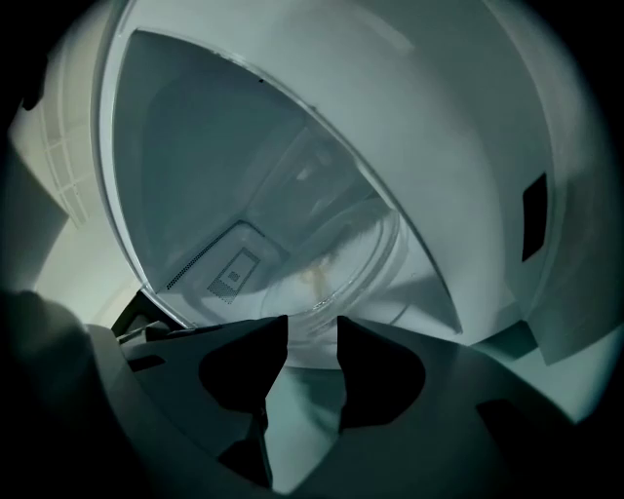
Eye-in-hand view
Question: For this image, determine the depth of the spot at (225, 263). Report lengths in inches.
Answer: 11.2 inches

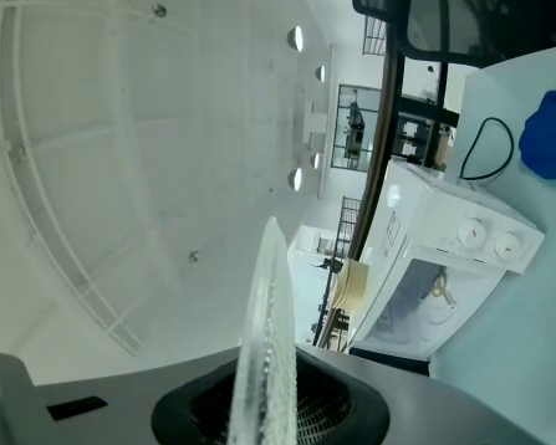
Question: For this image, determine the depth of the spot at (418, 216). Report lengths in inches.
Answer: 9.9 inches

